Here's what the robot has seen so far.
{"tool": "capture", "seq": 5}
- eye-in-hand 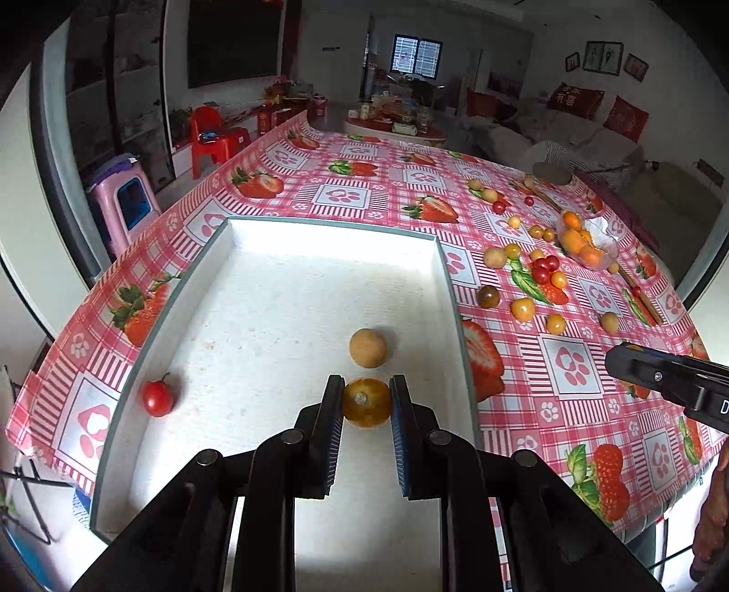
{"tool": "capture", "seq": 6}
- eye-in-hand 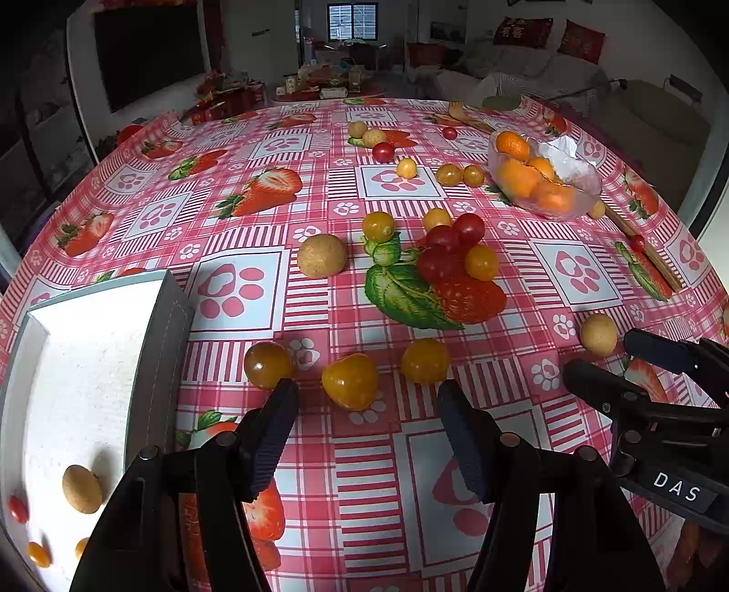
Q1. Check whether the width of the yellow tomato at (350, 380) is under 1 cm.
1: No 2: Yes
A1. 1

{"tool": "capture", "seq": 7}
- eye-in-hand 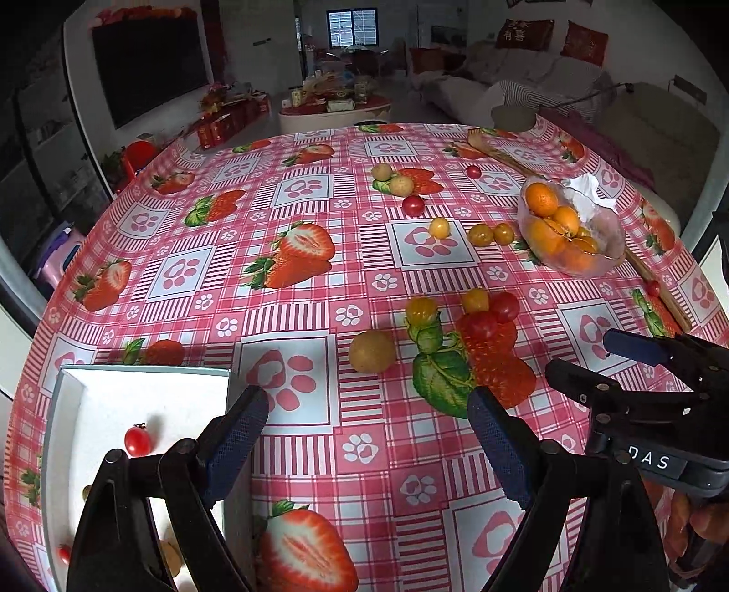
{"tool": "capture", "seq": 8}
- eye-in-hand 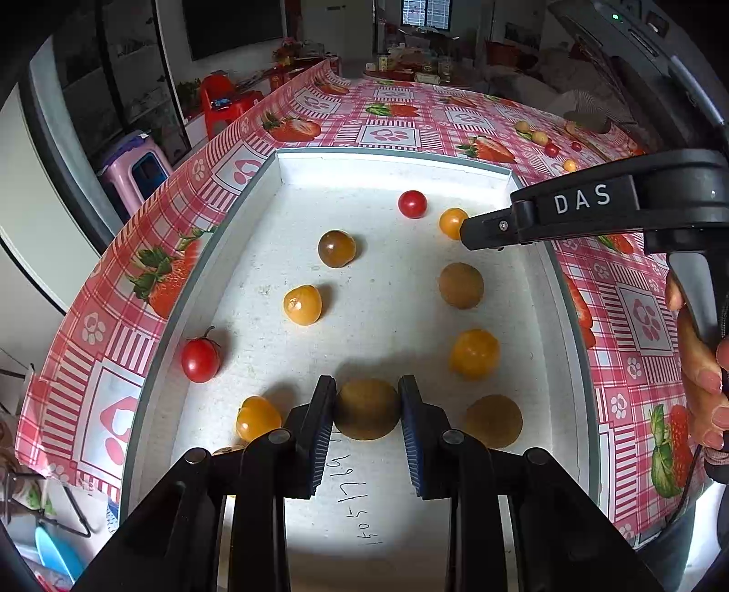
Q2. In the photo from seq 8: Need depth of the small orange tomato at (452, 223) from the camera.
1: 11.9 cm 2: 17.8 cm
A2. 2

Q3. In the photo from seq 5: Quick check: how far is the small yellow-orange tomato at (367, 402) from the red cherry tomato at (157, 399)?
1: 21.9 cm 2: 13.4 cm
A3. 2

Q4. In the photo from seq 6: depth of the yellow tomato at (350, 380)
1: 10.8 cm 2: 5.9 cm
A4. 1

